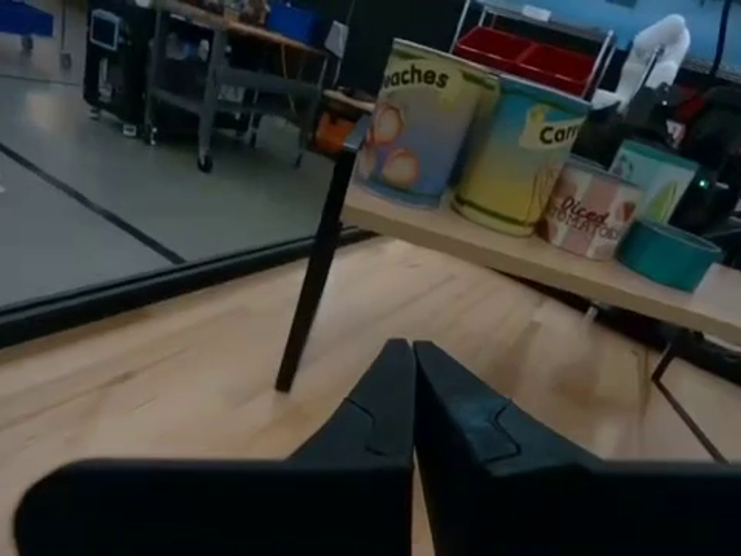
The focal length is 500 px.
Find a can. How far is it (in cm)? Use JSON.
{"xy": [516, 164], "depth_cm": 33.9}
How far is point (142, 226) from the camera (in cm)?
265.6
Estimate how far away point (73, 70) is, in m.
4.835
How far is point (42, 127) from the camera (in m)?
3.611
